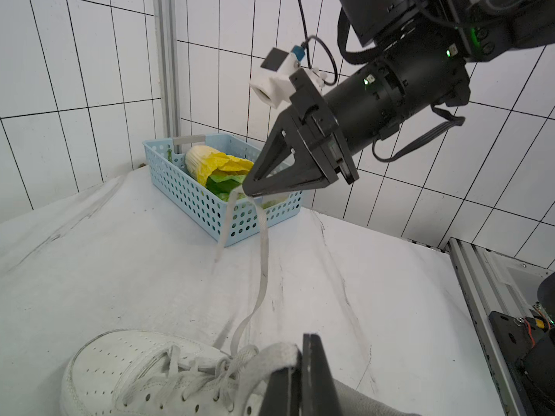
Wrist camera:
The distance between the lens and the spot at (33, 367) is 24.3 cm.
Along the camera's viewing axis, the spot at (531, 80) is 39.9 cm out.
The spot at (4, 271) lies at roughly 32.1 cm from the camera.
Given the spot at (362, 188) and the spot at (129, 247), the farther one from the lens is the spot at (362, 188).
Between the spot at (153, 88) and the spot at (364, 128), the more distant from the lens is the spot at (153, 88).
